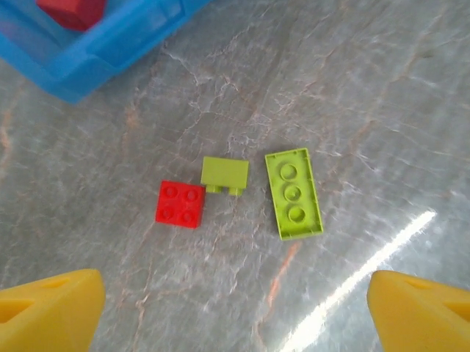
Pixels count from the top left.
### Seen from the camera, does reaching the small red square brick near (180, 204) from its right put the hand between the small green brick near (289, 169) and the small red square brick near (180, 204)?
yes

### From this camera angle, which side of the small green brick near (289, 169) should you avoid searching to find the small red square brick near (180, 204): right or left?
right

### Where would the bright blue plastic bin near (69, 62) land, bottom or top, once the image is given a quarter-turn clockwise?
top

